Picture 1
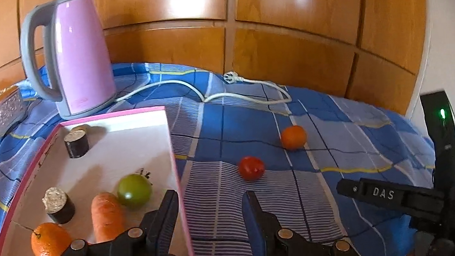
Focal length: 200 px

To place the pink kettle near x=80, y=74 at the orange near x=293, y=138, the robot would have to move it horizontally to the right in the image.
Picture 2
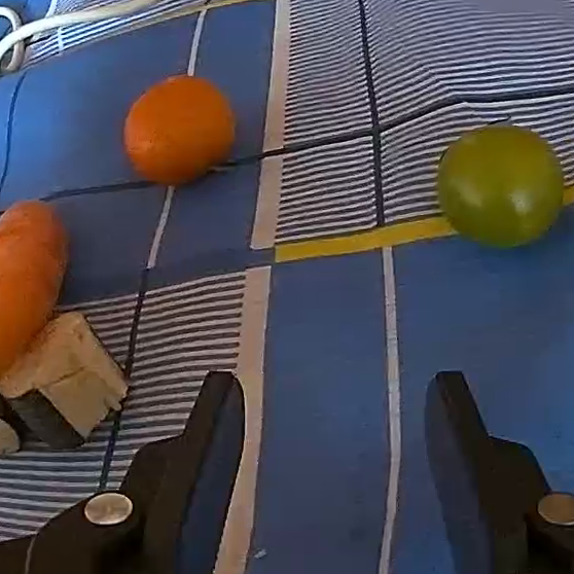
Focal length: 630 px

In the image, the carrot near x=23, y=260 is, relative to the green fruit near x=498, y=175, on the left.
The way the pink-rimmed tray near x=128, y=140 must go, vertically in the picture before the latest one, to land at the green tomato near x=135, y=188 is down.
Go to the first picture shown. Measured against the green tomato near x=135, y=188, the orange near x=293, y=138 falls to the right in the image.
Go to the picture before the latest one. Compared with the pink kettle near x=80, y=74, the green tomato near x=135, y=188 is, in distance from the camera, closer.
